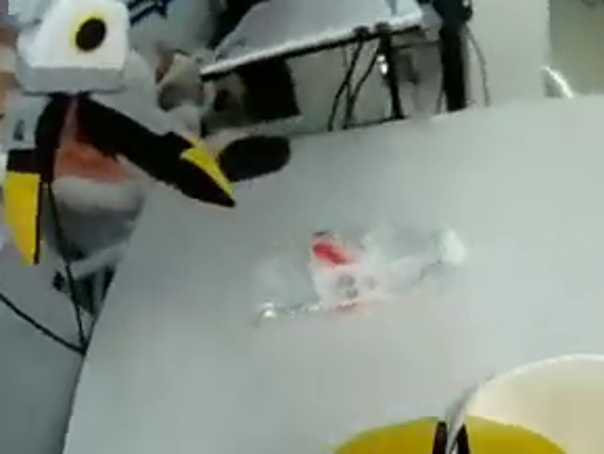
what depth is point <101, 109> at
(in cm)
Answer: The camera is 27.2 cm from point <101, 109>.
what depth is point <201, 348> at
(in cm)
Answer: The camera is 35.7 cm from point <201, 348>.
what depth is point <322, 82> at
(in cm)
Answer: The camera is 187.7 cm from point <322, 82>.
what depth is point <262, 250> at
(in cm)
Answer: The camera is 42.9 cm from point <262, 250>.
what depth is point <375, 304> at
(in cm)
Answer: The camera is 34.2 cm from point <375, 304>.
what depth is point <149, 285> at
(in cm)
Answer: The camera is 43.7 cm from point <149, 285>.
